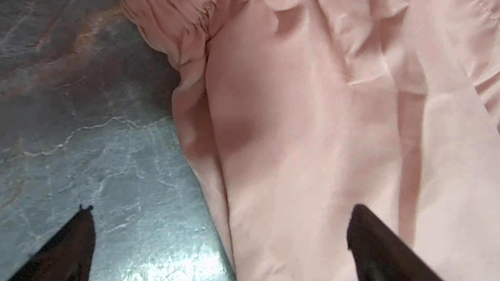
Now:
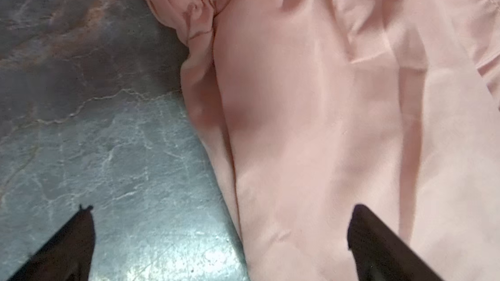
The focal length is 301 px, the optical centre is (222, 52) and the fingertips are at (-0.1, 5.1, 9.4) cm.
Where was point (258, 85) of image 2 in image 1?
[254, 113]
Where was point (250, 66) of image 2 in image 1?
[244, 91]
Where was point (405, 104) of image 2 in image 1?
[405, 128]
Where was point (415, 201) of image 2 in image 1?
[414, 226]
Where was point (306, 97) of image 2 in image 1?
[302, 123]
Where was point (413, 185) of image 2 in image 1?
[413, 211]
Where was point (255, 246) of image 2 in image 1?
[249, 280]
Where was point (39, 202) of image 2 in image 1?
[27, 238]
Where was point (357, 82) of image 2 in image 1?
[355, 104]
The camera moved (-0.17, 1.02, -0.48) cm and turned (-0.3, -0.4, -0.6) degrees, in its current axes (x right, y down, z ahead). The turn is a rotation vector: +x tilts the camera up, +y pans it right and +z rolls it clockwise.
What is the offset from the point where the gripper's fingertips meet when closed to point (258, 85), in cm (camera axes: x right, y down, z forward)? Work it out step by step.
Match in image 1: (254, 113)
Lens distortion: small, but non-square pixels can throw off triangulation
Depth by eye ~ 13.7 cm
Right of the camera = (x - centre x) * depth / focal length = (258 - 222) * 13.7 / 301 = 1.6 cm
Down from the camera = (y - centre y) * depth / focal length = (85 - 52) * 13.7 / 301 = 1.5 cm
Offset = (right, down, depth) - fingertips = (1.6, 1.5, 13.7) - (-0.1, 5.1, 9.4) = (1.7, -3.6, 4.3) cm
Would the fingertips close on that exact spot? no
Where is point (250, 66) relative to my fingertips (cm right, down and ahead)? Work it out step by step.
Match in image 1: (244, 91)
Lens distortion: small, but non-square pixels can throw off triangulation
Depth by eye ~ 13.7 cm
Right of the camera = (x - centre x) * depth / focal length = (250 - 222) * 13.7 / 301 = 1.3 cm
Down from the camera = (y - centre y) * depth / focal length = (66 - 52) * 13.7 / 301 = 0.6 cm
Offset = (right, down, depth) - fingertips = (1.3, 0.6, 13.7) - (-0.1, 5.1, 9.4) = (1.4, -4.5, 4.3) cm
Would the fingertips close on that exact spot? no
